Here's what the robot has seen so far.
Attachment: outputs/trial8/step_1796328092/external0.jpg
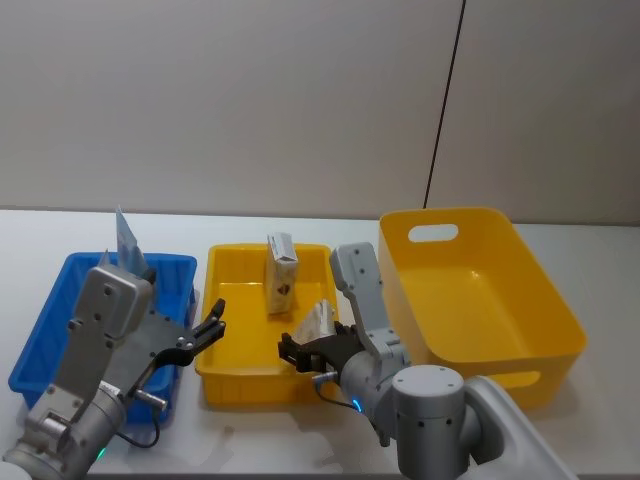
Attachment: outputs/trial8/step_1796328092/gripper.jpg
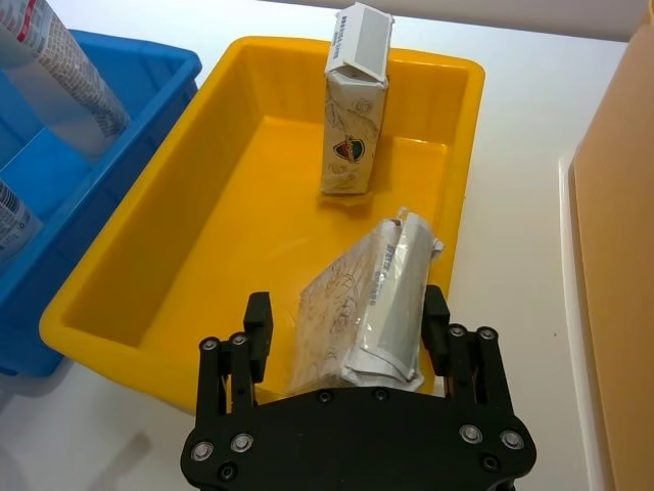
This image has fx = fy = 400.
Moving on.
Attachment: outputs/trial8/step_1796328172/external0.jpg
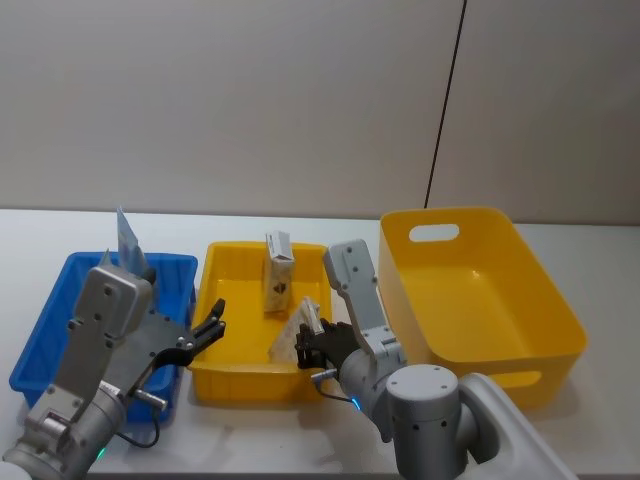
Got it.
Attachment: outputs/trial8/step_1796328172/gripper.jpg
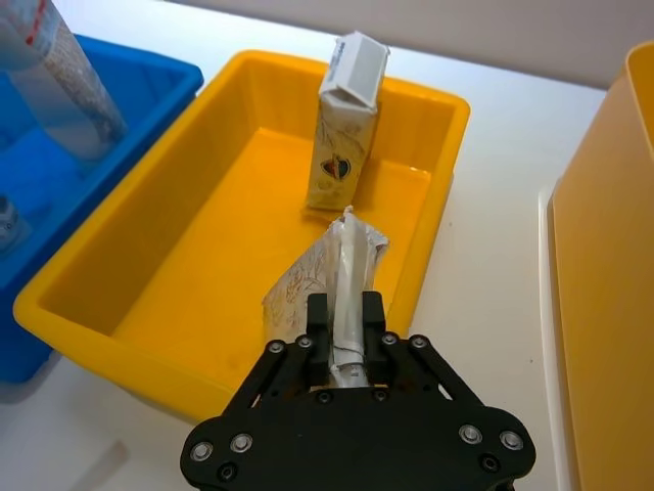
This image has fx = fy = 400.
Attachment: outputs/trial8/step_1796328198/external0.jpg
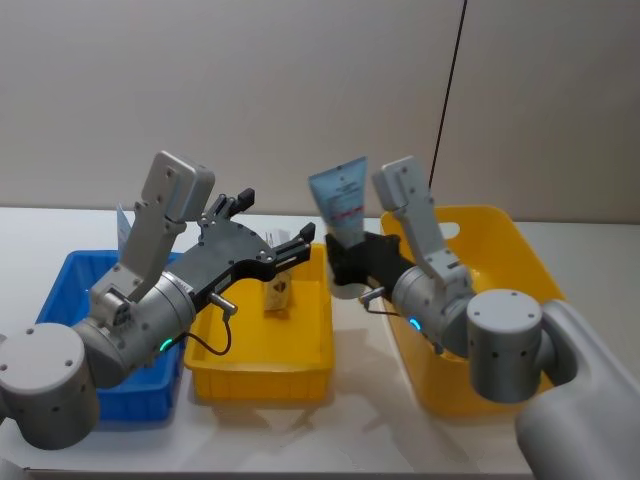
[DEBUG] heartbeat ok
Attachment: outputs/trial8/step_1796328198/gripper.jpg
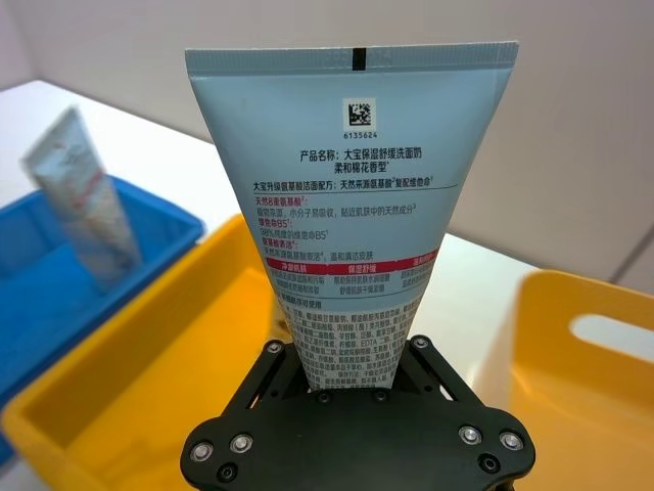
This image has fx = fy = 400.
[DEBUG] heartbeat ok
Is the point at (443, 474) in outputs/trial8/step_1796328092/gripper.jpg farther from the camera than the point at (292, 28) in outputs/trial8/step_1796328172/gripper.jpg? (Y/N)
N
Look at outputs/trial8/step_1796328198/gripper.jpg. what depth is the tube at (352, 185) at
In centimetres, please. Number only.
8.5
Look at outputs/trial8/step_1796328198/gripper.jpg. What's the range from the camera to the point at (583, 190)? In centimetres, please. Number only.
39.8
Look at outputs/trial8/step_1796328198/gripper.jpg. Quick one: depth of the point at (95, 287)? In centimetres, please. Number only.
39.8
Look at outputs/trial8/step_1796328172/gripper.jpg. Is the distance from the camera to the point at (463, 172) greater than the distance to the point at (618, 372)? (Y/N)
Y
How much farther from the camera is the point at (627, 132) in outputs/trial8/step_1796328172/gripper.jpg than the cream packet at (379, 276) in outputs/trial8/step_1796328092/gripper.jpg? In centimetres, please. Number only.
5.1
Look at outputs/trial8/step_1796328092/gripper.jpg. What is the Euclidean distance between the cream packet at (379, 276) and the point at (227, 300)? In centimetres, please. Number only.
13.9
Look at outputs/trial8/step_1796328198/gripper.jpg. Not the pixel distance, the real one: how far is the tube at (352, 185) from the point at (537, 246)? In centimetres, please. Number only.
44.4
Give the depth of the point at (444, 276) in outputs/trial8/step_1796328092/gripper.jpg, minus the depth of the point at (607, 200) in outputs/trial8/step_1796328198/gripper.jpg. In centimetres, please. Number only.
-19.7
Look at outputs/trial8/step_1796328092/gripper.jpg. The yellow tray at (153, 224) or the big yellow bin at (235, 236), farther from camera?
big yellow bin
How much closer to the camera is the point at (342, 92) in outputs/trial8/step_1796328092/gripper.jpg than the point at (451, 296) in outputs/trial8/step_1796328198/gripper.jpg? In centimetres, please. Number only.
20.8
